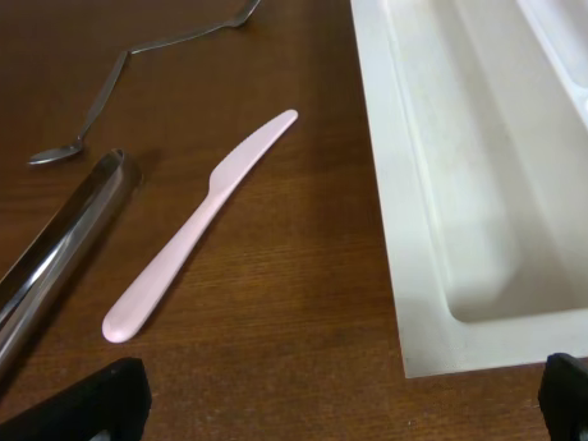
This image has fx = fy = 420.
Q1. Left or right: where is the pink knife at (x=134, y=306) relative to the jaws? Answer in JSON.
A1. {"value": "left"}

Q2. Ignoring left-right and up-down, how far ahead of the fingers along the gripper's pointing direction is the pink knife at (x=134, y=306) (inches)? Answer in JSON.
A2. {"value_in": 4.2}

